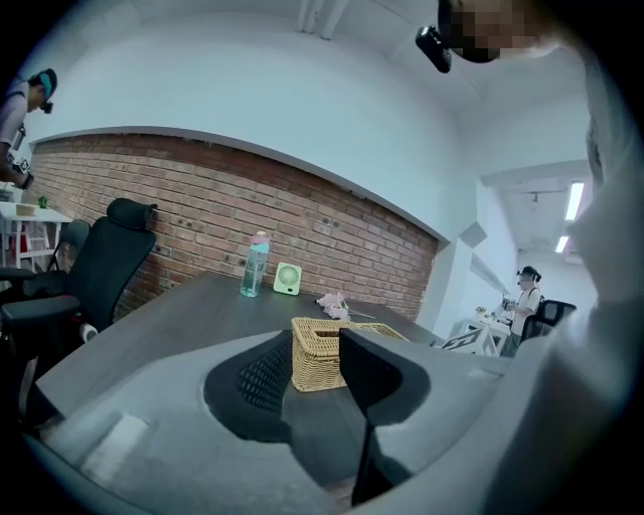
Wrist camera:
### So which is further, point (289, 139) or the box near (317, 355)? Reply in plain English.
Point (289, 139) lies farther out.

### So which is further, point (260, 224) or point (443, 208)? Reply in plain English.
Point (443, 208) lies farther out.

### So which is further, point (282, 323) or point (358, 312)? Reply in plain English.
Point (358, 312) lies farther out.

